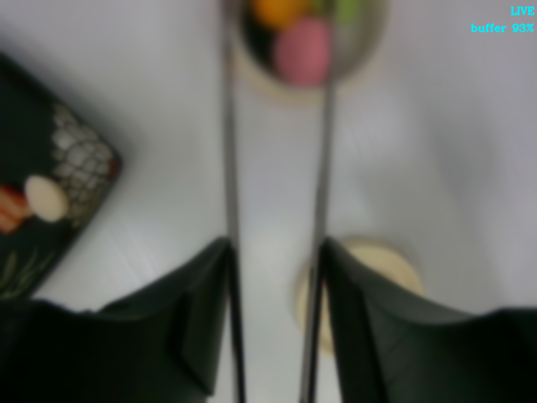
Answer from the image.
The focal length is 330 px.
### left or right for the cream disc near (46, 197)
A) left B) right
A

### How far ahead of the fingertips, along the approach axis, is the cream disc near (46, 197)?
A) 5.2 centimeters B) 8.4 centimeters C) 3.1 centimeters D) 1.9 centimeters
B

